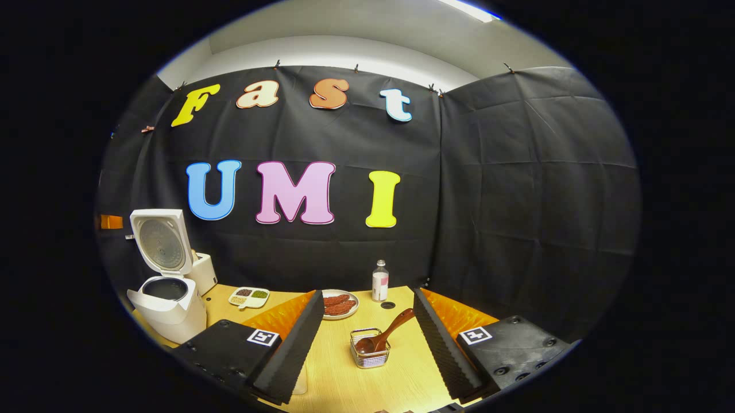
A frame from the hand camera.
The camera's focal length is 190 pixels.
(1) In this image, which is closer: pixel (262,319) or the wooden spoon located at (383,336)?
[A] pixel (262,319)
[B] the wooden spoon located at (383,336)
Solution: A
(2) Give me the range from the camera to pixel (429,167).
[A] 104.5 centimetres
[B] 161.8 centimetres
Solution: A
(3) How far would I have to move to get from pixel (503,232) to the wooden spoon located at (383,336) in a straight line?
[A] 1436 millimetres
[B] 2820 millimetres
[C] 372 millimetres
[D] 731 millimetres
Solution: D
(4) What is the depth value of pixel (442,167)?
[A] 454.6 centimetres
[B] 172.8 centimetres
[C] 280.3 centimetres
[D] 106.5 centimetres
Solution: D
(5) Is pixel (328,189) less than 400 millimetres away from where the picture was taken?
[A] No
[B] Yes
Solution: A
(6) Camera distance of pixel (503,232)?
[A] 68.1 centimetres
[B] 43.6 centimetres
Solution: A
